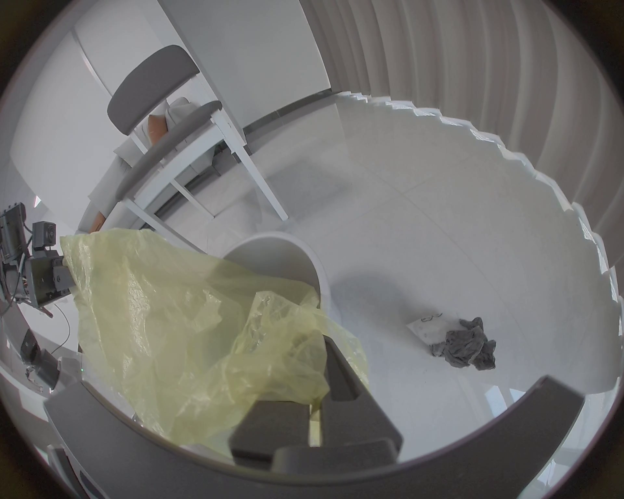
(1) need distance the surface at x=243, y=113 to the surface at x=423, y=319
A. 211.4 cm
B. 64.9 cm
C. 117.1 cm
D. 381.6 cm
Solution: A
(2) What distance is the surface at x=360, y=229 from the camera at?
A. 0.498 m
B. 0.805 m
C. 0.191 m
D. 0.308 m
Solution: A
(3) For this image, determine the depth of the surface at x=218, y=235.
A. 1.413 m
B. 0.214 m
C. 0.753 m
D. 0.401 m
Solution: C
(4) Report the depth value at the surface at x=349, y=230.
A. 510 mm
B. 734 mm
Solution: A
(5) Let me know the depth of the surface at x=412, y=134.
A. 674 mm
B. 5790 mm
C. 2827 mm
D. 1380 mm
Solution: A
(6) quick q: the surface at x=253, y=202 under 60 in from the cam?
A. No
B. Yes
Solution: B
